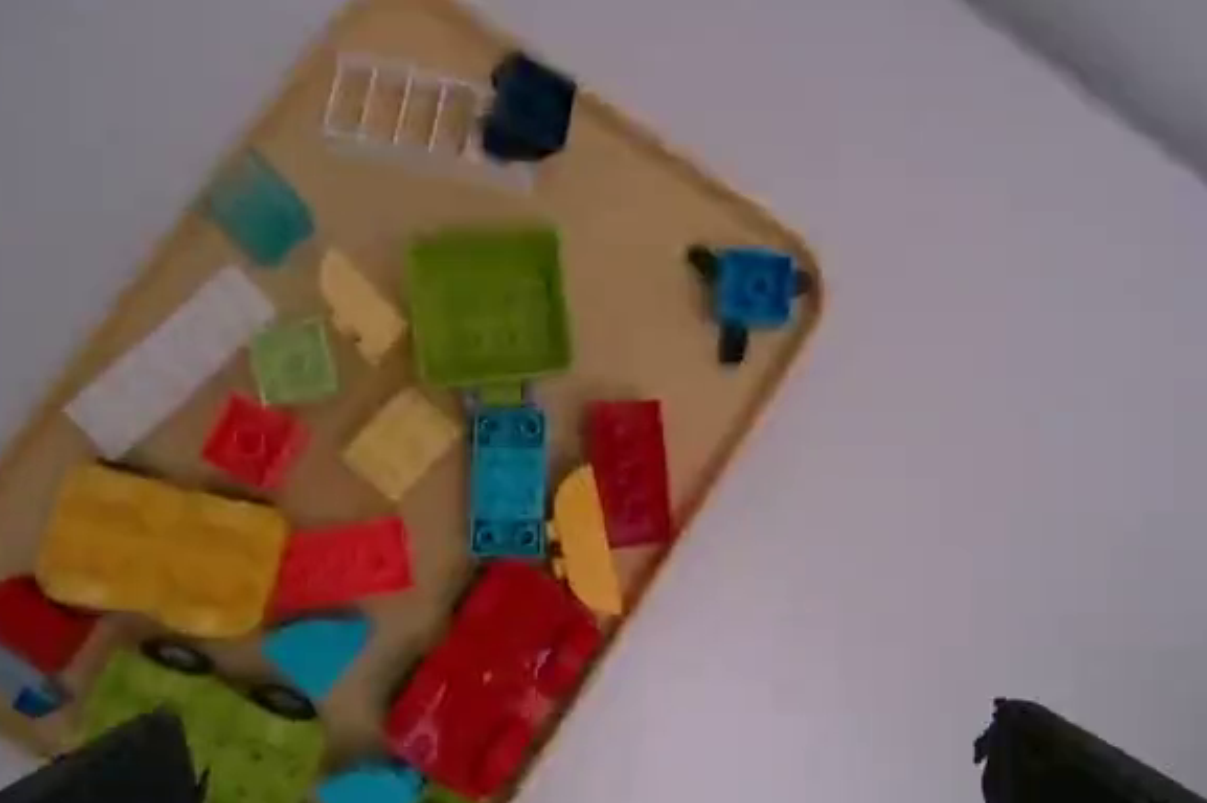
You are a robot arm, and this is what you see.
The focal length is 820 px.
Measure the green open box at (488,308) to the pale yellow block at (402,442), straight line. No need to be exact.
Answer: About 7 centimeters.
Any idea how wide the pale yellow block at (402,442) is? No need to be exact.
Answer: About 4 centimeters across.
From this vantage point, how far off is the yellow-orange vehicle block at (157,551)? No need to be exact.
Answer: It's roughly 34 centimeters from the lens.
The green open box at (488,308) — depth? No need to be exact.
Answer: I'd estimate 35 centimeters.
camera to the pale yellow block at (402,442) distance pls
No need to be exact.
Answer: It's roughly 36 centimeters from the lens.
